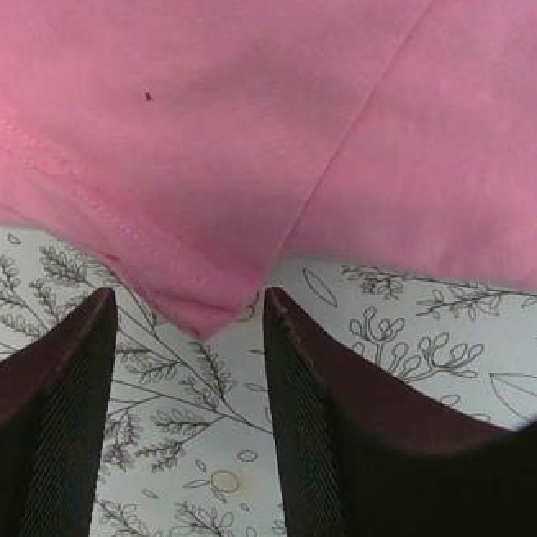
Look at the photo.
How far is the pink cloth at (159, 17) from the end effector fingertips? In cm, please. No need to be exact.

7 centimetres

